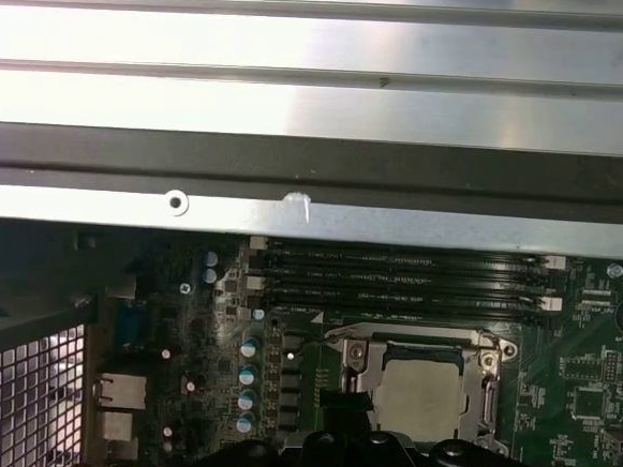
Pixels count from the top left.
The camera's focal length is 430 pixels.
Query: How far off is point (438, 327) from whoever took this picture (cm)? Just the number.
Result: 22.6
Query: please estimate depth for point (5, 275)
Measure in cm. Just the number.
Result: 11.7
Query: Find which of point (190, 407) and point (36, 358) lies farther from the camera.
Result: point (190, 407)
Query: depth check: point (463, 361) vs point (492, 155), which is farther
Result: point (463, 361)
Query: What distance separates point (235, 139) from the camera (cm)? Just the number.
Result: 8.1
